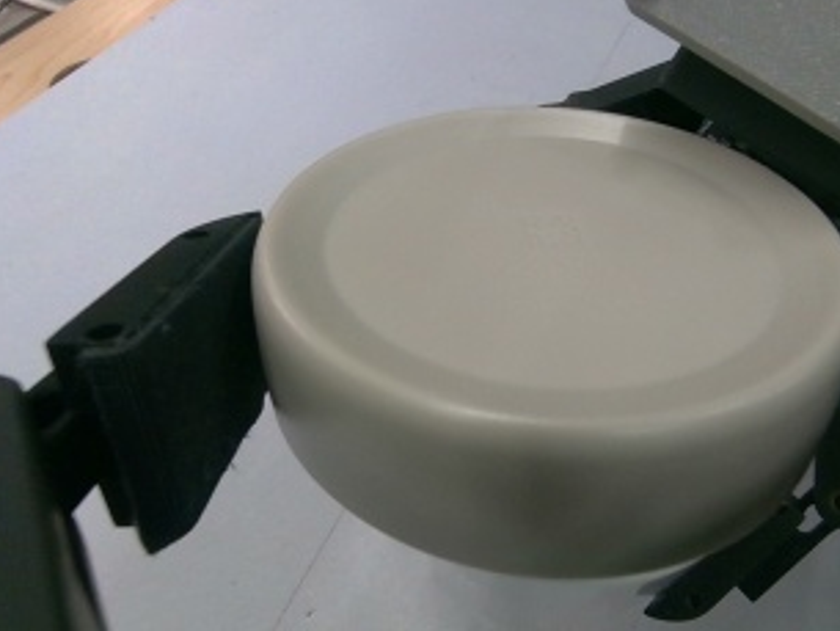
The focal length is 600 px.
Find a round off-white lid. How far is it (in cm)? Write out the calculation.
Location: (554, 290)
Edge pixels: (255, 299), (839, 382)
Apparent span = √((839 − 255)² + (382 − 299)²) = 590 px
Real span ≈ 7.0 cm
Distance from the camera = focal length × real span / apparent span = 600 × 7.0 / 590 = 7.1 cm
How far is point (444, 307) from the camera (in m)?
0.07
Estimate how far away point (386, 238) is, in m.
0.08
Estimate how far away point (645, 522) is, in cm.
6.3
